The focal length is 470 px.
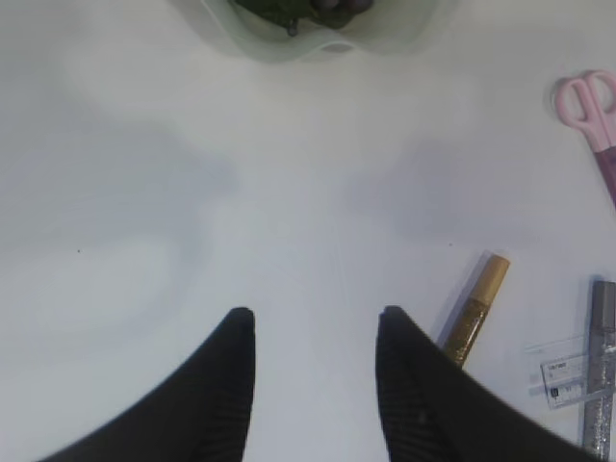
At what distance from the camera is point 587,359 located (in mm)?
313

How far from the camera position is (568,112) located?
0.327m

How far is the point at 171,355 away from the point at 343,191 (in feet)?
0.459

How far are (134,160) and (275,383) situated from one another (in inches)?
6.07

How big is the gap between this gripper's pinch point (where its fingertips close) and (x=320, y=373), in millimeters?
175

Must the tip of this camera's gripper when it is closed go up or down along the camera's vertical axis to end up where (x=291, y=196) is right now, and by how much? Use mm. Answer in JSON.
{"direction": "up", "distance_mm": 43}

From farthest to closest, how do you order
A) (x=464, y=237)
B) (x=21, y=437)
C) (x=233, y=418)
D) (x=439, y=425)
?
1. (x=464, y=237)
2. (x=21, y=437)
3. (x=233, y=418)
4. (x=439, y=425)

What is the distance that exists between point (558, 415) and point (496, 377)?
0.050 metres

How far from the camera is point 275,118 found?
11.53 inches

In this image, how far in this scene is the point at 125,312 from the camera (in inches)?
10.55

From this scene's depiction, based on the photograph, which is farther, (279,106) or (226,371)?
(279,106)

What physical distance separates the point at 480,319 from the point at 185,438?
259 millimetres

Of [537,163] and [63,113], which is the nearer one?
[63,113]

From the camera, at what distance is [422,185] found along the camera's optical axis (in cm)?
30.6

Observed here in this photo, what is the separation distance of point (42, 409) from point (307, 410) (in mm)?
144

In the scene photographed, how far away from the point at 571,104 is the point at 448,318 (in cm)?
17.1

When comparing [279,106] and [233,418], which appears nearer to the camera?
[233,418]

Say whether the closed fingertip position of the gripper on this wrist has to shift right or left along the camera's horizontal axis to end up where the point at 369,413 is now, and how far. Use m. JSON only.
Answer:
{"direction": "right", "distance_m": 0.035}

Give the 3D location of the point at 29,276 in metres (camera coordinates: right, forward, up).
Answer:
(-0.152, 0.261, -0.033)

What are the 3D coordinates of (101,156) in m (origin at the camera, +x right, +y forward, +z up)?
(-0.118, 0.273, 0.034)

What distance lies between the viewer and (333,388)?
11.20 inches

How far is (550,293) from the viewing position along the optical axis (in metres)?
0.315

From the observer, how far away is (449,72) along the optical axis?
31.7 centimetres

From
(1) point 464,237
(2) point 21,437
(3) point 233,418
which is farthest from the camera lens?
(1) point 464,237

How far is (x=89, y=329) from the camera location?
0.866 feet

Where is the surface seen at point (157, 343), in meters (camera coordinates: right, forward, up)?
(-0.085, 0.269, -0.072)

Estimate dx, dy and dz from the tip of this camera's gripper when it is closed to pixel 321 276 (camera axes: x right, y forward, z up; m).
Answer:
(0.006, 0.169, -0.006)
